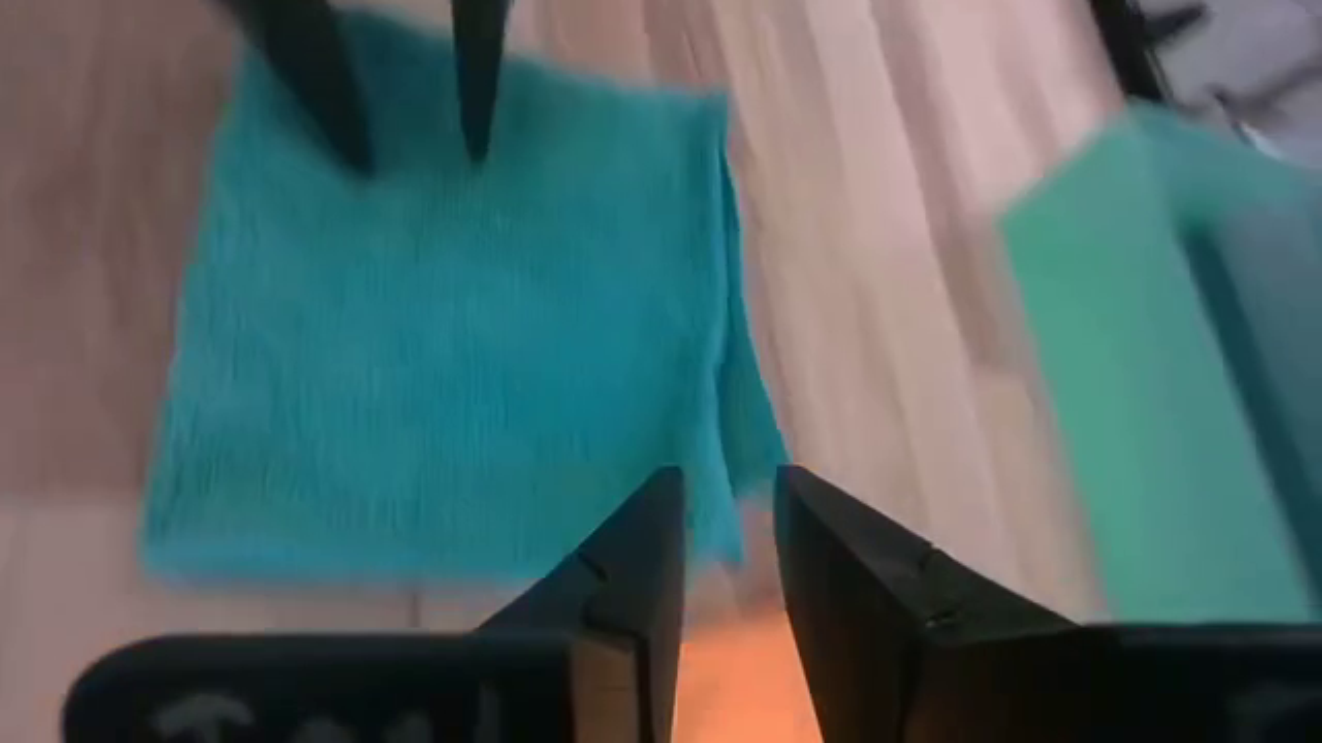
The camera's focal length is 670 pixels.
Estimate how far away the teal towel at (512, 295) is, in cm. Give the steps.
True size ~ 15.5 cm
Edges: (182, 293), (742, 297)
Size in the image = sqrt((742 - 182)**2 + (297 - 293)**2) = 560 px
Distance = focal length * true size / size in the image = 670 * 15.5 / 560 = 18.5 cm
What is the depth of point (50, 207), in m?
0.15
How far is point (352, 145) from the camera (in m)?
0.16
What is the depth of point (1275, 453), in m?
0.35
